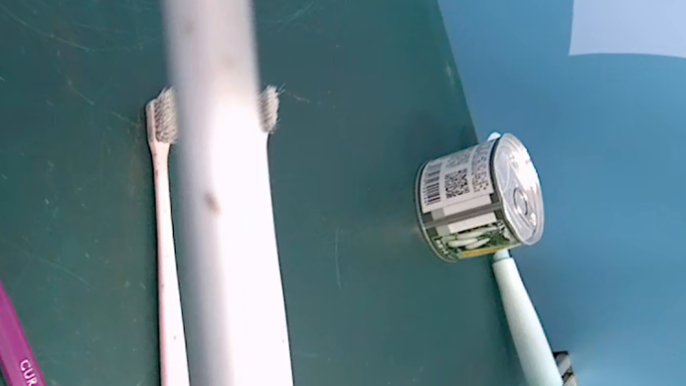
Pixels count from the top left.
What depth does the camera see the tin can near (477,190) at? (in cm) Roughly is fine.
About 44cm.
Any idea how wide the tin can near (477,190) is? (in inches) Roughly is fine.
About 3in across.
